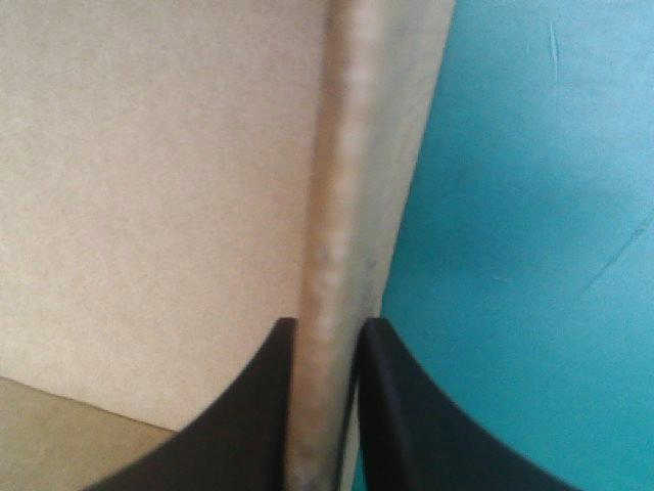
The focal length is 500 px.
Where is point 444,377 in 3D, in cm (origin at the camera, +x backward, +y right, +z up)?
(-16.6, 3.9, -5.1)

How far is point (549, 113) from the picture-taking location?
13.1 centimetres

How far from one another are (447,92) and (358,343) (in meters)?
0.071

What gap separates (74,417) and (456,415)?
0.610 feet

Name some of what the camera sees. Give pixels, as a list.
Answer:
- box wall [333,153]

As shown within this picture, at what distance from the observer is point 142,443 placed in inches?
7.83

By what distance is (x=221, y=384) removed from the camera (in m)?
0.190

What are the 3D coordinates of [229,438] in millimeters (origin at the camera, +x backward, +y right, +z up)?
(-71, -13, -30)

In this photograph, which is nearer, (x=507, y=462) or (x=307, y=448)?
(x=507, y=462)

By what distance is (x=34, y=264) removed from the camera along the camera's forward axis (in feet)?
0.644

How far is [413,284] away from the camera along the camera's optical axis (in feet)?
0.517

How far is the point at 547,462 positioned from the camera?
166mm

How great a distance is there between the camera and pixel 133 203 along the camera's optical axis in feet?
0.575

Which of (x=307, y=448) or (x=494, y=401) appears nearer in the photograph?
(x=307, y=448)

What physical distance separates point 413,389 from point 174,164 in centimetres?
11.2

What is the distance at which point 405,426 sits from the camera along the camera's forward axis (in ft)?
0.247

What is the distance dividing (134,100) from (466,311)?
12.3 cm

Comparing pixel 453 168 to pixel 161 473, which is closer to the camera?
pixel 161 473
